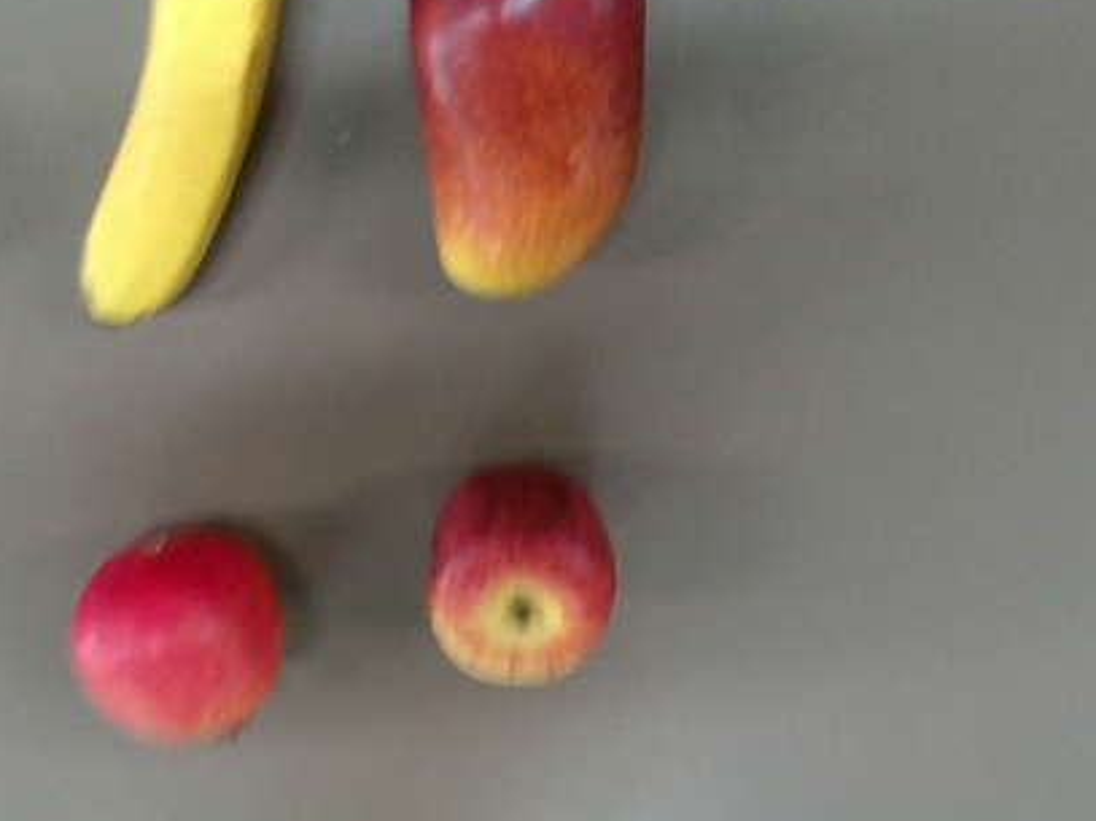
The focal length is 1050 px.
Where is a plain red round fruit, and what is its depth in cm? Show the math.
Pixel: (179, 636)
Opposite edges: (68, 645), (283, 625)
Apparent size = sqrt((283 - 68)**2 + (645 - 625)**2) = 216 px
Actual size ~ 7.9 cm
Depth = focal length * actual size / apparent size = 1050 * 7.9 / 216 = 38.4 cm
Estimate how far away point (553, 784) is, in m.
0.484
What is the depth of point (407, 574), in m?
0.420
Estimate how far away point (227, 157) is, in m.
0.303
